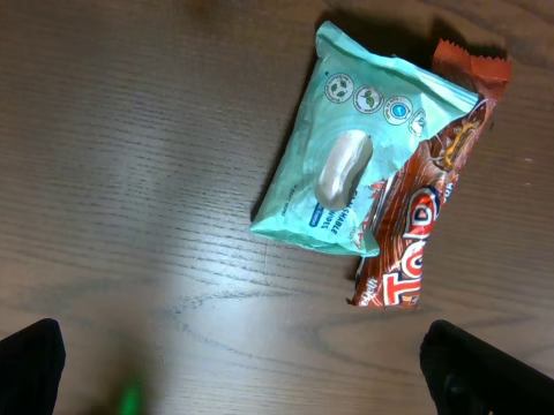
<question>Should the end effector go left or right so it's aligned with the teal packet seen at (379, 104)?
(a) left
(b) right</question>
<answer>b</answer>
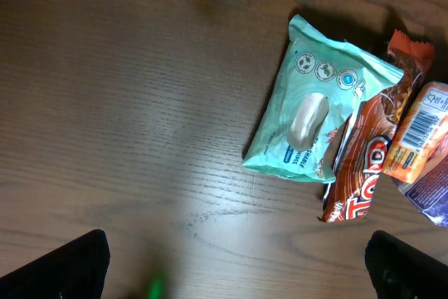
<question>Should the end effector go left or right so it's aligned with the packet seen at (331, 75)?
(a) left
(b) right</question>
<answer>b</answer>
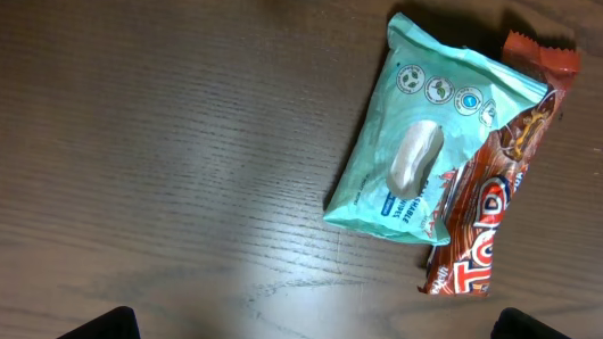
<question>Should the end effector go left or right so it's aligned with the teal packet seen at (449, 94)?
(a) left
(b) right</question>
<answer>b</answer>
